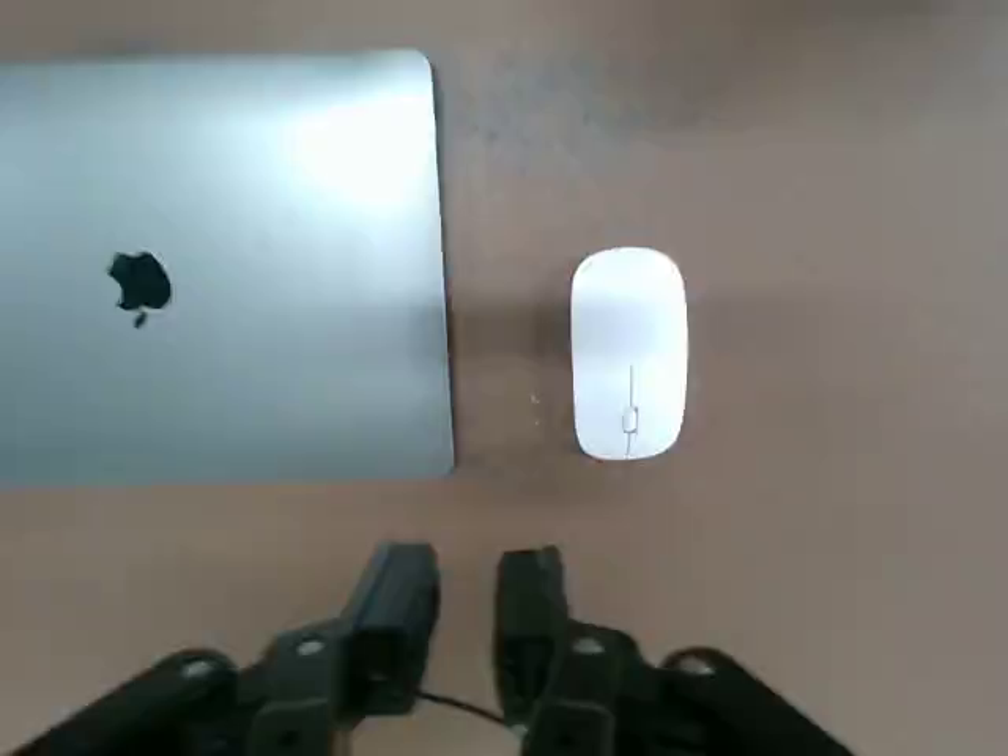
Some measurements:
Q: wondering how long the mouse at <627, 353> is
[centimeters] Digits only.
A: 11.1
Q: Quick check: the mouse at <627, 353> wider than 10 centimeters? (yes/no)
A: No.
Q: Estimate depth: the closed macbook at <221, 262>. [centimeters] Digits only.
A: 30.2
